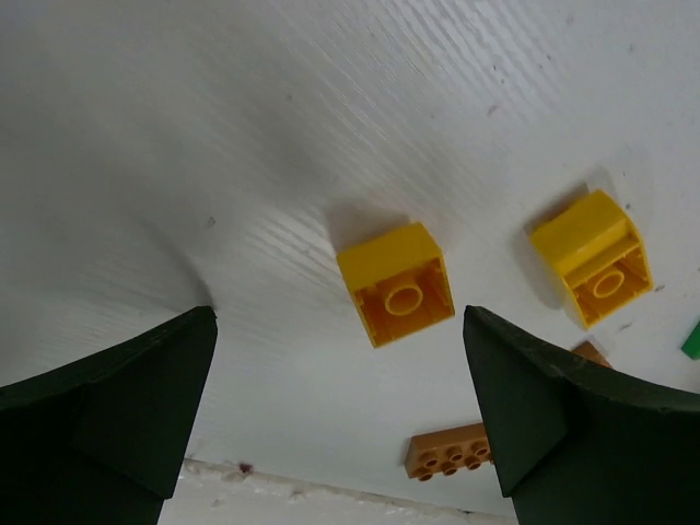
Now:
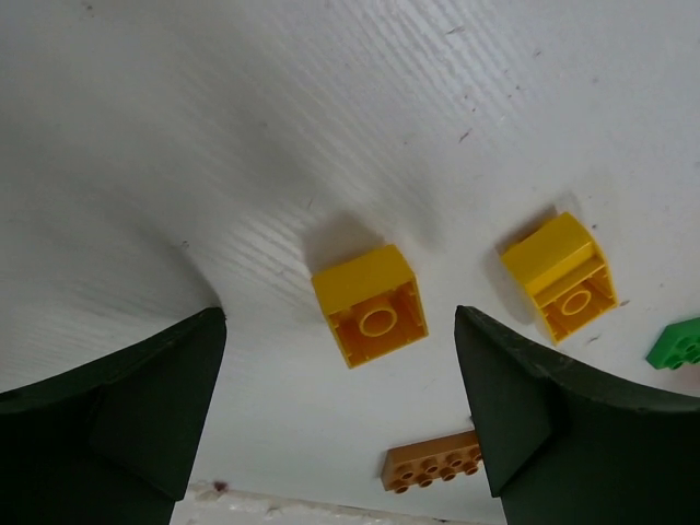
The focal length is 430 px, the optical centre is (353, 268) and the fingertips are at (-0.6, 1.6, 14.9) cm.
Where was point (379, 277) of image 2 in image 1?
[404, 255]
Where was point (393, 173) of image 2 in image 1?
[419, 148]
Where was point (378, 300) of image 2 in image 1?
[404, 277]
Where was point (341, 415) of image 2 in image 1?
[366, 398]
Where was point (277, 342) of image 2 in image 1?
[302, 323]
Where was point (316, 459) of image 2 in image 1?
[340, 444]
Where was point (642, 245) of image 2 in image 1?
[680, 226]
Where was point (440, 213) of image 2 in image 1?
[467, 191]
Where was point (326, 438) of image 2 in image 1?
[350, 422]
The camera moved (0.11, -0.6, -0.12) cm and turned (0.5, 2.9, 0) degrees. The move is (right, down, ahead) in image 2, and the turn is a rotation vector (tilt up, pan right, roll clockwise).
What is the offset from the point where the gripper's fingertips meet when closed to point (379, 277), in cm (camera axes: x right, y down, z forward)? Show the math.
Match in image 1: (404, 255)
Lens distortion: small
Without the rotation = (404, 255) rotated by (-0.5, -2.9, 0) degrees = (382, 259)
Disparity in y = 259 - 277 = -18 px
Pixels from centre = 259 - 268 = -9 px
Depth = (focal length · move down - pixels from centre · move ahead) / disparity = (430 · (-0.6) - (-9) · (-0.12)) / (-18) = (-258 - 1.08) / (-18) = -259.08 / (-18) = 14.4 cm
Right of the camera = (x - centre x) · depth / focal length = (379 - 353) · 14.4 / 430 = 0.9 cm
Down from the camera = (y - centre y) · depth / focal length = (277 - 268) · 14.4 / 430 = 0.3 cm
Offset = (right, down, depth) - fingertips = (0.9, 0.3, 14.4) - (-0.6, 1.6, 14.9) = (1.5, -1.3, -0.5) cm
If I closed now, would that point be between the fingertips? maybe
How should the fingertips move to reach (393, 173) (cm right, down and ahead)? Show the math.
Match in image 1: (419, 148)
Lens distortion: small
Without the rotation = (419, 148) rotated by (-0.5, -2.9, 0) degrees = (397, 153)
Disparity in y = 153 - 173 = -20 px
Pixels from centre = 153 - 268 = -115 px
Depth = (focal length · move down - pixels from centre · move ahead) / disparity = (430 · (-0.6) - (-115) · (-0.12)) / (-20) = (-258 - 13.8) / (-20) = -271.8 / (-20) = 13.6 cm
Right of the camera = (x - centre x) · depth / focal length = (393 - 353) · 13.6 / 430 = 1.3 cm
Down from the camera = (y - centre y) · depth / focal length = (173 - 268) · 13.6 / 430 = -3.0 cm
Offset = (right, down, depth) - fingertips = (1.3, -3.0, 13.6) - (-0.6, 1.6, 14.9) = (1.9, -4.6, -1.3) cm
If I closed now, would that point be between the fingertips? no
